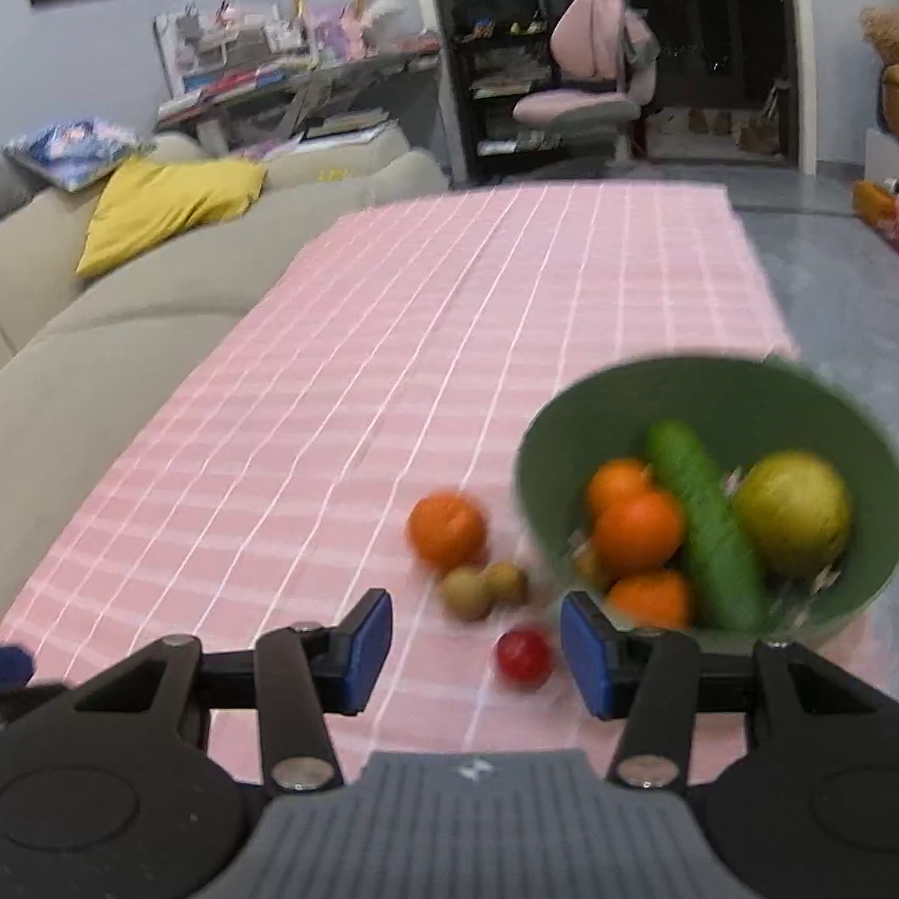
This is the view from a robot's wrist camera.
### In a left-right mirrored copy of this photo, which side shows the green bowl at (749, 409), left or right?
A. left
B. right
A. left

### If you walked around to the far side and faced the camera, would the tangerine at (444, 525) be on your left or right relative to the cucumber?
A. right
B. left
A. right

